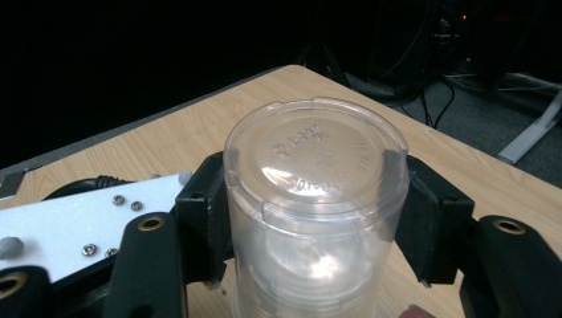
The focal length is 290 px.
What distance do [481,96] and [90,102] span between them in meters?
1.915

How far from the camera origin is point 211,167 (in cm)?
8.6

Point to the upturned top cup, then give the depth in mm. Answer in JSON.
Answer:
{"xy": [316, 199], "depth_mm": 70}

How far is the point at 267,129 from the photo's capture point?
0.087 m

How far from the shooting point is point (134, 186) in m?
0.123

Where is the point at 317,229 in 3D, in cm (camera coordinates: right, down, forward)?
(0.9, 1.7, 6.7)

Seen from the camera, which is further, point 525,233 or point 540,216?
point 540,216

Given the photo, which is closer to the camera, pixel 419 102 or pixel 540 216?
pixel 540 216

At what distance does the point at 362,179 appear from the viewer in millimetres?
74

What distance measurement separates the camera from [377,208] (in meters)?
0.069

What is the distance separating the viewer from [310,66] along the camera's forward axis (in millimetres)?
1558

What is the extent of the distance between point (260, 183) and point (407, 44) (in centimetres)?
148.4

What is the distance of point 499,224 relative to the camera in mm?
66

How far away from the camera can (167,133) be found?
451mm

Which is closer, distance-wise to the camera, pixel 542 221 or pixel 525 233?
pixel 525 233

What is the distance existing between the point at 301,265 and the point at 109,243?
0.254 feet

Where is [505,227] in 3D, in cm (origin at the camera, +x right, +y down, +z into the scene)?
(5.2, 1.6, 6.6)

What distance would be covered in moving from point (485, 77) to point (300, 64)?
956 mm
